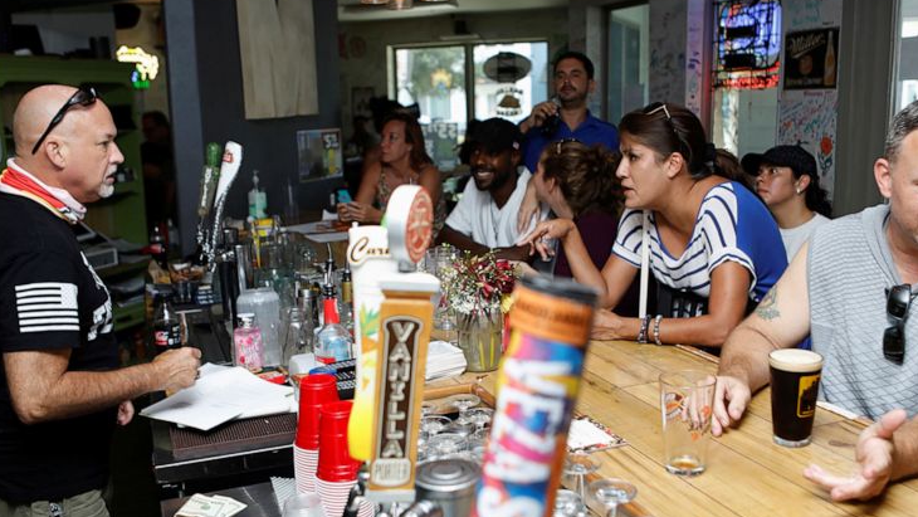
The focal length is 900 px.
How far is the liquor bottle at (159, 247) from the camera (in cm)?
478.9
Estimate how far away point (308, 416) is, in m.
1.68
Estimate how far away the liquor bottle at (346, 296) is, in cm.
313.5
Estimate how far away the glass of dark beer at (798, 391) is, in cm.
178.6
